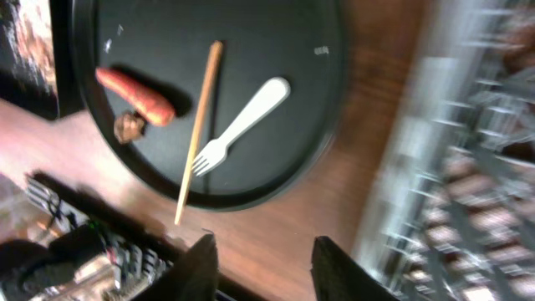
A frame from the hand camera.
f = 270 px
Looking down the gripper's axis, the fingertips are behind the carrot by 24.5 centimeters.
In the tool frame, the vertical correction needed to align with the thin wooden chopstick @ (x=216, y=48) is 4.9 centimeters up.
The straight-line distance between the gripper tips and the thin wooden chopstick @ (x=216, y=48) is 25.3 centimeters.
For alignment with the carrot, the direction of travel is left.
